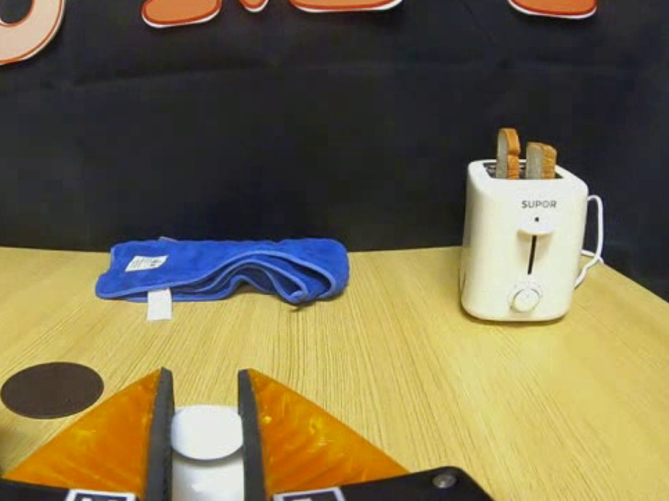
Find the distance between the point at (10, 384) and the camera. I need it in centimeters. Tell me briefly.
The point at (10, 384) appears at a camera distance of 31cm.
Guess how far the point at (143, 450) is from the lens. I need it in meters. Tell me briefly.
The depth of the point at (143, 450) is 0.10m.
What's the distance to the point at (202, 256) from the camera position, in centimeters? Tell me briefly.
In camera coordinates, the point at (202, 256) has a depth of 61cm.
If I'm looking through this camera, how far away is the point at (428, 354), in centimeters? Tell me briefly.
The distance from the camera to the point at (428, 354) is 41cm.
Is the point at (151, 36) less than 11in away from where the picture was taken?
no
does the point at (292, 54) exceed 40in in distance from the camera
no
